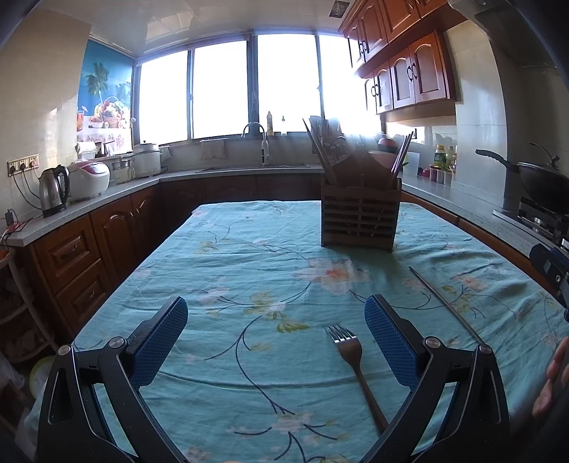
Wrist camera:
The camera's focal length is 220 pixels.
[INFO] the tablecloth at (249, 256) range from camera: 375 millimeters
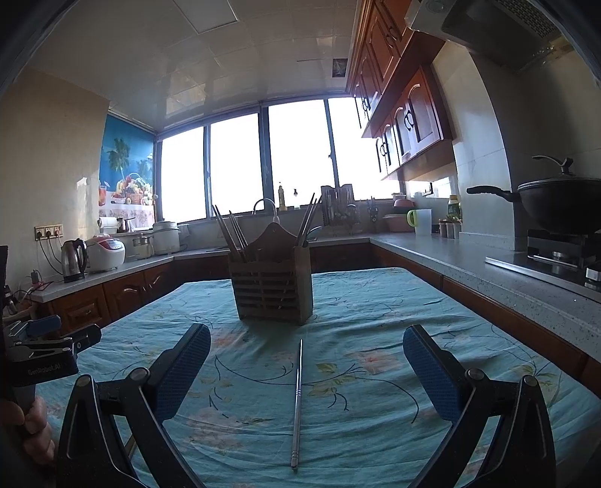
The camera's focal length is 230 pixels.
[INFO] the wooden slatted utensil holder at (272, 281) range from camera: 404 millimeters
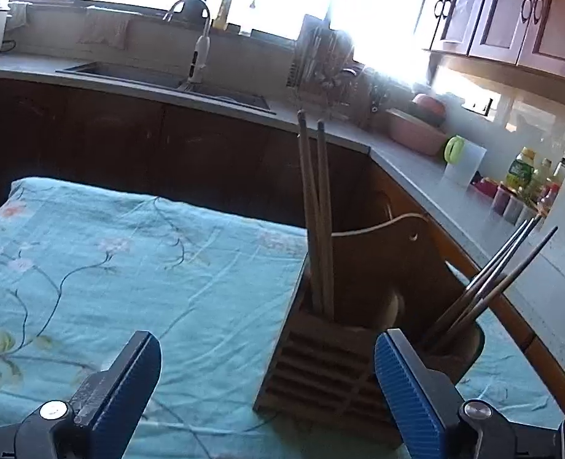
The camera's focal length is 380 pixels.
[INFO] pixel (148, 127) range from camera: 1163 millimeters
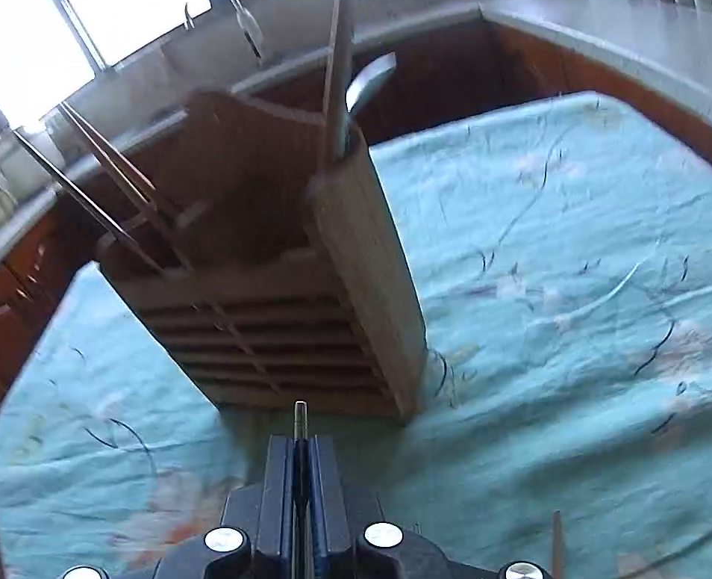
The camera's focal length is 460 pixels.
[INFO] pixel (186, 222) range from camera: 199 millimeters
